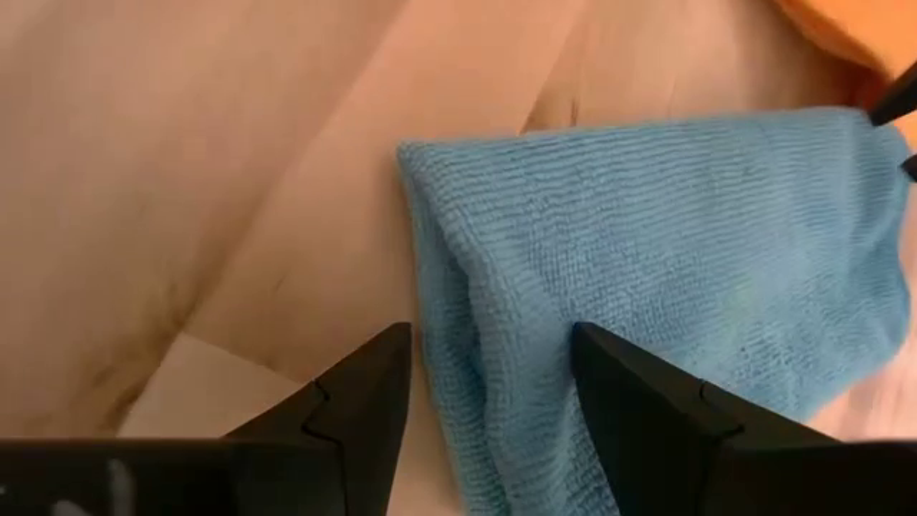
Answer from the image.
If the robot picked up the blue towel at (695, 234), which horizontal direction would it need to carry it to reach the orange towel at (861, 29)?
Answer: Right
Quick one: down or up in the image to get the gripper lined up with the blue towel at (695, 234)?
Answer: Up
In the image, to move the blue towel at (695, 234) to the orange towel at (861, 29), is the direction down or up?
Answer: Up
